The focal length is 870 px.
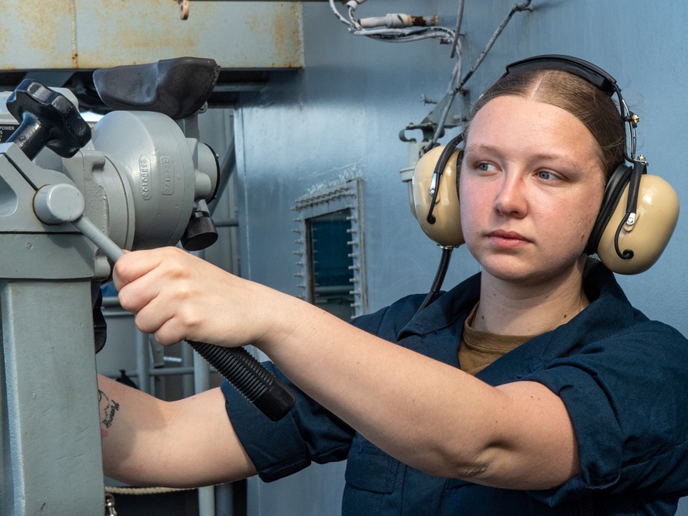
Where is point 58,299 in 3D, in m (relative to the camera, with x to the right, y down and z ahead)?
(-0.27, 0.04, 0.83)

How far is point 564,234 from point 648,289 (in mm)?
494

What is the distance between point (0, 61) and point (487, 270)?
2.38 meters

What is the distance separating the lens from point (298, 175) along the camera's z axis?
345cm

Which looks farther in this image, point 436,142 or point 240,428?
point 436,142

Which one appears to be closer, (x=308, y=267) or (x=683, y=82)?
(x=683, y=82)

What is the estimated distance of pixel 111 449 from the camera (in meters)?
1.18

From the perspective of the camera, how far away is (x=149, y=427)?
1.24 metres

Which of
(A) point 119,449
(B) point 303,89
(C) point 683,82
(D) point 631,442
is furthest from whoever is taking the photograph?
(B) point 303,89

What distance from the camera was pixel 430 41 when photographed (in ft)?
7.51

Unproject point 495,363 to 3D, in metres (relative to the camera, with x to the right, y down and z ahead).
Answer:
(0.21, 0.15, 1.20)

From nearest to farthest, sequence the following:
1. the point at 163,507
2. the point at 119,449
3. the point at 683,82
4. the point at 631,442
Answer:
the point at 631,442
the point at 119,449
the point at 683,82
the point at 163,507

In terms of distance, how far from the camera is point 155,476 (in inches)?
48.6

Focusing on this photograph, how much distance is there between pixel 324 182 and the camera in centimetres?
315

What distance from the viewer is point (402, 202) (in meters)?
2.49

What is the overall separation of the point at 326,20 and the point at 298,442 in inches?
81.4

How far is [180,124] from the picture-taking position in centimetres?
101

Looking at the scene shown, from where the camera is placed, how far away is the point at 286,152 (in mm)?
3597

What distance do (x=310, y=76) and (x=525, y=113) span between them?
2.21 meters

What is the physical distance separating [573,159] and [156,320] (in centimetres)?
63

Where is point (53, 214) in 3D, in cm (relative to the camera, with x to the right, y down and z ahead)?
(-27, -4, 79)

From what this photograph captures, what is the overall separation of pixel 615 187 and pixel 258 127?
2905mm

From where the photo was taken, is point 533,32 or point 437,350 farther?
point 533,32
